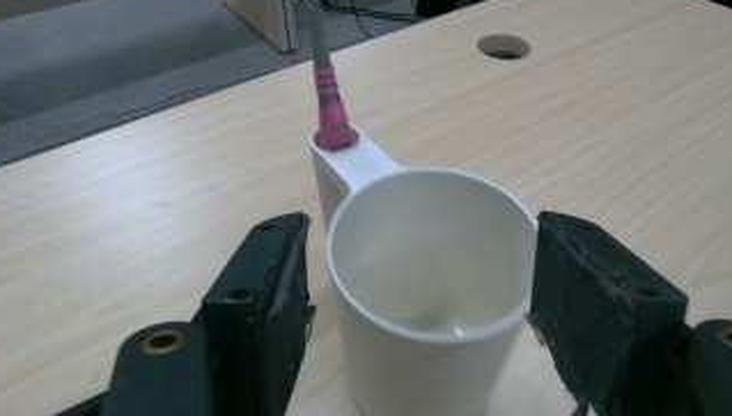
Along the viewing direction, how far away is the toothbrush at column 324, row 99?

Somewhere near 19.6 centimeters.

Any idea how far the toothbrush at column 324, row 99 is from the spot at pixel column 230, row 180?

Looks like 16.2 centimeters.

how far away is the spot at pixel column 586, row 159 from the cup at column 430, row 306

approx 18.2 centimeters

